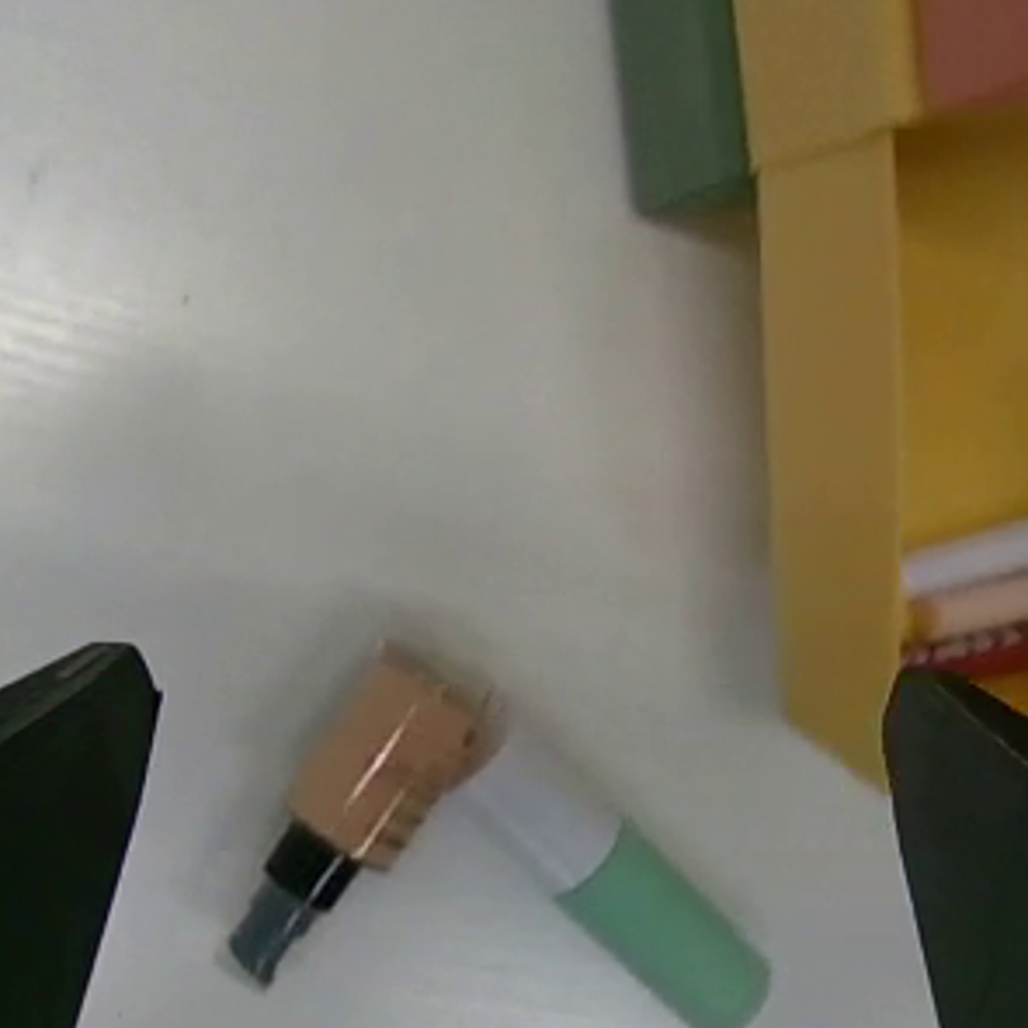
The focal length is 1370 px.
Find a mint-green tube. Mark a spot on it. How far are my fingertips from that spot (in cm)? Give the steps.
Where the fingertips would meet: at (510, 683), depth: about 14.9 cm
Mint-green tube: at (640, 901), depth: about 38.6 cm
Ahead = object depth - fingertip depth = 38.6 - 14.9 = 23.7 cm
Right of the fingertips: about 2.7 cm
Down from the fingertips: about 8.8 cm
Total distance = sqrt(ahead^2 + right^2 + down^2) = sqrt(23.7^2 + 2.7^2 + 8.8^2) = 25.4 cm
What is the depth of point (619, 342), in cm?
39.8
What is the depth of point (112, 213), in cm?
35.2
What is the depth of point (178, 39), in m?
0.353
